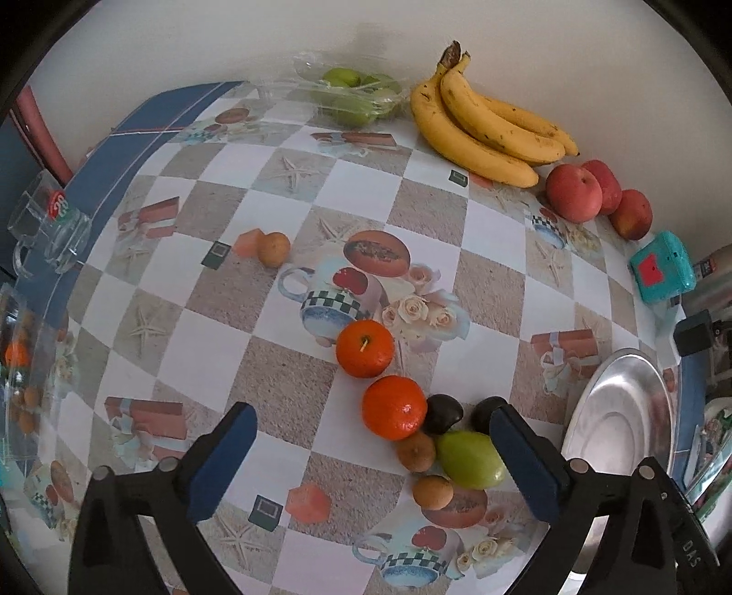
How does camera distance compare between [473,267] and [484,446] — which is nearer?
[484,446]

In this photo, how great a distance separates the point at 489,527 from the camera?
0.16 m

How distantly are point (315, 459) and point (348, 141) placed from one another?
0.30 metres

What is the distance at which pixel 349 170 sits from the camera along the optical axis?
0.802 ft

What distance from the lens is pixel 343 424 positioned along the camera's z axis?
0.18 m

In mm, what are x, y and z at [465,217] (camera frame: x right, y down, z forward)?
(89, -97, 240)

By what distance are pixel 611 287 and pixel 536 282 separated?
0.14 m

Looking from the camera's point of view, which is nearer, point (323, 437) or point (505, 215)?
point (323, 437)

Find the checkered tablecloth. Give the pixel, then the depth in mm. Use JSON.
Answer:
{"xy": [284, 211], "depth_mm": 225}

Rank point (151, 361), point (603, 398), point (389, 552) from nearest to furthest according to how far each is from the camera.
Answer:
point (389, 552) → point (151, 361) → point (603, 398)

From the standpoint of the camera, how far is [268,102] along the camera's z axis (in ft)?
0.93

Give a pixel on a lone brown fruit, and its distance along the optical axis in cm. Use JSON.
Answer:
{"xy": [274, 249], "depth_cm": 19.1}

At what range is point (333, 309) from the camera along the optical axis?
0.20 metres

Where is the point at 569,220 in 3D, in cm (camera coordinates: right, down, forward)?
(24.2, -12.3, 26.3)

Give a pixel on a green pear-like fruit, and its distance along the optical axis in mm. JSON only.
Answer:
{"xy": [471, 459], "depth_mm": 150}

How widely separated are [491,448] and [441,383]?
2.40 inches

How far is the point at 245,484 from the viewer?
15.7 cm

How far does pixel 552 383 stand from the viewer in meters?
0.20

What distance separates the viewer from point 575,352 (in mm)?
213

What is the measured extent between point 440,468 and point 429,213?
0.21 meters
